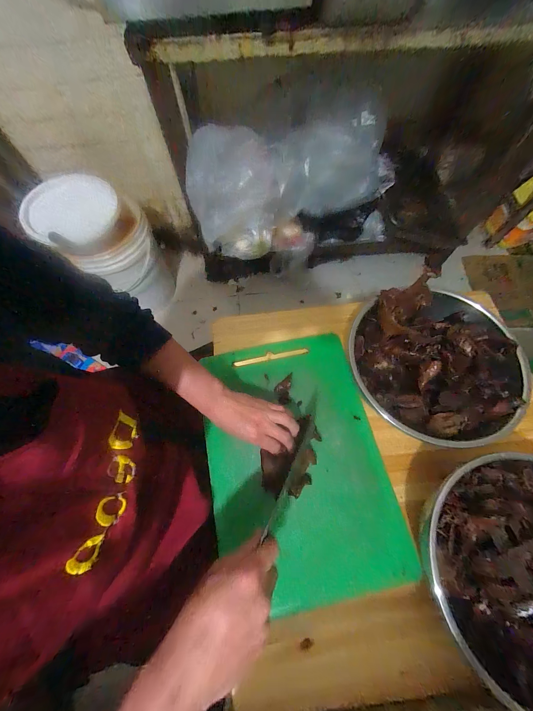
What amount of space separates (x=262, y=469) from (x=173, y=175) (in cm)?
116.7

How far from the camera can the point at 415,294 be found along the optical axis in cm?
47.5

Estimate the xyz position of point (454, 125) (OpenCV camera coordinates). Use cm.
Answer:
(57.8, -70.6, 78.9)

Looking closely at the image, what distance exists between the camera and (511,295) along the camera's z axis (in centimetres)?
111.5

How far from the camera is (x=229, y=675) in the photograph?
0.741 ft

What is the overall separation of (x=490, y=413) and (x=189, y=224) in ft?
4.781

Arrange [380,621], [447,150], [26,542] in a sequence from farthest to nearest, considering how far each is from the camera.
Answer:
[447,150]
[380,621]
[26,542]

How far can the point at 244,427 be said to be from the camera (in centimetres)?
42.5

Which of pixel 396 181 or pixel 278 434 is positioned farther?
pixel 396 181

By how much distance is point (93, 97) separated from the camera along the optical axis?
0.874m

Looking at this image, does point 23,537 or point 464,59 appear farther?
point 464,59

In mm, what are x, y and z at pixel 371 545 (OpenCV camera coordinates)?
(173, 312, 421)

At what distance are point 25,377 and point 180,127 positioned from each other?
804 millimetres

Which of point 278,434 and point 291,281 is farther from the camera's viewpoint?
point 291,281

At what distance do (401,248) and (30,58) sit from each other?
1476 millimetres

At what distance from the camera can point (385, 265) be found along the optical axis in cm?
134.9

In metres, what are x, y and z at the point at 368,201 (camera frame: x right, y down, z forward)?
(0.405, -0.608, 1.014)

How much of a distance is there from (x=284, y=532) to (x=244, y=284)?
47.78 inches

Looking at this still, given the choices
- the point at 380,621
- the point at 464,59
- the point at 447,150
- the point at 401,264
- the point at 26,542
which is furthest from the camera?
the point at 401,264

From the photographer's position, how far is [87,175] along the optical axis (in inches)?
39.21

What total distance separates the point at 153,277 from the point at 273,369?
3.756ft

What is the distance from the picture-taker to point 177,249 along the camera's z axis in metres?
1.386

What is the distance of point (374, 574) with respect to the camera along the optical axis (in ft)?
1.330
